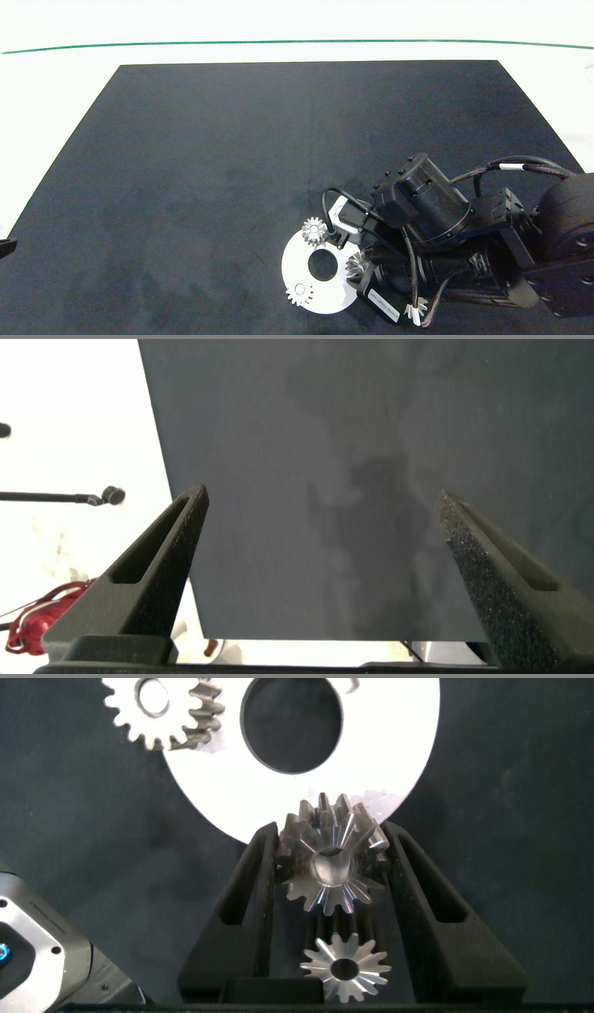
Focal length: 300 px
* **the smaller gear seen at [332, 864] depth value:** 10.6cm
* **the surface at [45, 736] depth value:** 16.6cm
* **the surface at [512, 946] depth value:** 18.3cm
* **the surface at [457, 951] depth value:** 6.9cm
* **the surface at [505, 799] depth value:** 15.3cm
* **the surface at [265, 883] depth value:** 8.9cm
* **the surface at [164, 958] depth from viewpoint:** 21.5cm
